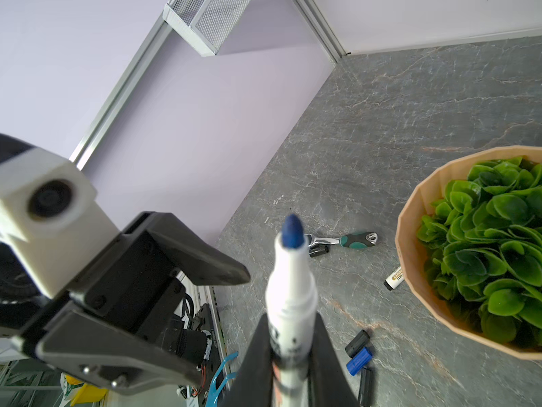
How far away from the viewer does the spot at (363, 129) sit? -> Close to 45.9 centimetres.
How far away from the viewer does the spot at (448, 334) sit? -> Close to 23.6 centimetres.
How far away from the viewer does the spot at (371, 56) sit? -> Close to 54.4 centimetres.
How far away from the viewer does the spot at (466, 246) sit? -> Close to 16.1 centimetres.
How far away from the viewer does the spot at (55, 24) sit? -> Close to 47.3 centimetres.
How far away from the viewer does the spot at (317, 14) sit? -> Close to 61.0 centimetres.
